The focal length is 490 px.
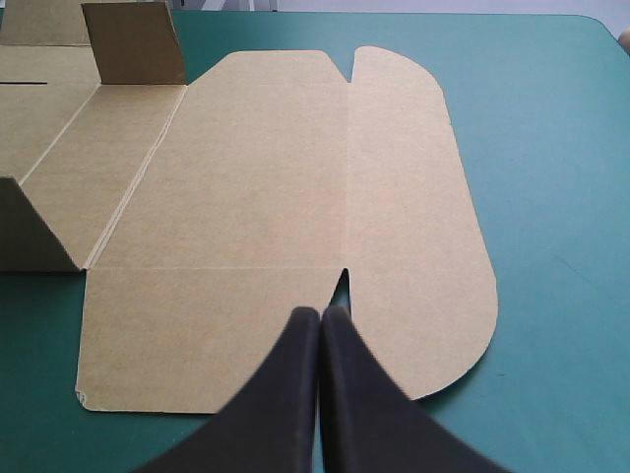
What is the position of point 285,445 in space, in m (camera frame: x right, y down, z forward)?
(-0.004, 0.031, 0.065)

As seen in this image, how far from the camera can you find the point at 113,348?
295mm

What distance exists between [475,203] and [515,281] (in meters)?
0.081

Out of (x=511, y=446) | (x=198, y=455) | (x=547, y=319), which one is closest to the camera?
(x=198, y=455)

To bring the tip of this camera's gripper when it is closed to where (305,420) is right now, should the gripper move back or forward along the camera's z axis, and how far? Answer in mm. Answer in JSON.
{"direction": "back", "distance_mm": 49}

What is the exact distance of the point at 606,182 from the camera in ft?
1.342

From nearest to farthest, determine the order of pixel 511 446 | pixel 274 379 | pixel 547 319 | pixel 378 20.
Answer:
pixel 274 379 < pixel 511 446 < pixel 547 319 < pixel 378 20

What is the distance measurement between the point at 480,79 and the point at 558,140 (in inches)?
5.18

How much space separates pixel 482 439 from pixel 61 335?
0.827 feet

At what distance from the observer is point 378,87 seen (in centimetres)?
54.2

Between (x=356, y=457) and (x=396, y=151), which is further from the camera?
(x=396, y=151)

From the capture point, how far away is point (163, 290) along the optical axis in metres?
0.328

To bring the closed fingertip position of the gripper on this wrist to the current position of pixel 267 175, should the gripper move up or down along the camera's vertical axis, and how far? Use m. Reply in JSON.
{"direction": "up", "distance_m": 0.065}

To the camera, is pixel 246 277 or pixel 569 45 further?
pixel 569 45

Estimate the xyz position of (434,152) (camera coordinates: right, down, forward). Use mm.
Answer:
(111, -56, 446)

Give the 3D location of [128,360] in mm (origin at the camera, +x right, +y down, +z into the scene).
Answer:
(-109, 87, 289)

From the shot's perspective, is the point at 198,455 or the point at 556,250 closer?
the point at 198,455

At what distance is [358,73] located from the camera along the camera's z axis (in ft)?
1.860

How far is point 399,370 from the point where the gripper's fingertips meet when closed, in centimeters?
17.8

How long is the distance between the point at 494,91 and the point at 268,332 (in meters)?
0.379

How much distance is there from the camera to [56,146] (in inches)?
18.08

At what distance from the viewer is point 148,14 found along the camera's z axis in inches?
19.28

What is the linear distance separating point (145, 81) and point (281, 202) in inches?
10.12

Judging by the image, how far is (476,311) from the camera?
31.3 cm

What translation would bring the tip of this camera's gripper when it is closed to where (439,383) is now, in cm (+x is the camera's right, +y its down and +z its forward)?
(7.0, 6.4, 15.4)

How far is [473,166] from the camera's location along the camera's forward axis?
43.0 cm

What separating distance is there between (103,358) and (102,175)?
0.616ft
